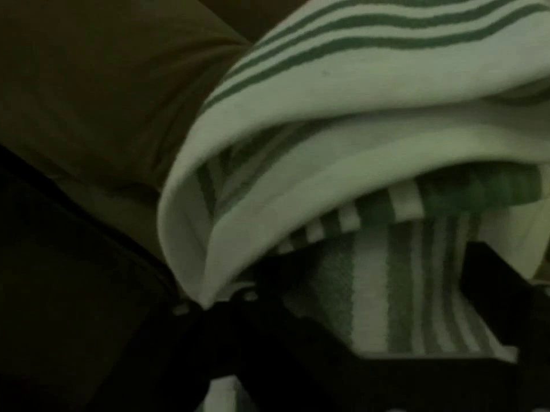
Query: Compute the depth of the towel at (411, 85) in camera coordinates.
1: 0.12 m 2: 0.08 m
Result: 1: 0.12 m
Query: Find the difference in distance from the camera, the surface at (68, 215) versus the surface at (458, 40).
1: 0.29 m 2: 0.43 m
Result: 1: 0.29 m
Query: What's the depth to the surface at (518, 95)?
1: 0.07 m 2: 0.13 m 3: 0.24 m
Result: 2: 0.13 m
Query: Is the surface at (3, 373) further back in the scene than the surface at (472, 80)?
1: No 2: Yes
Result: 2: Yes
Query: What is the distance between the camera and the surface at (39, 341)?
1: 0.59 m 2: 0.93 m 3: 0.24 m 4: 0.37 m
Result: 4: 0.37 m
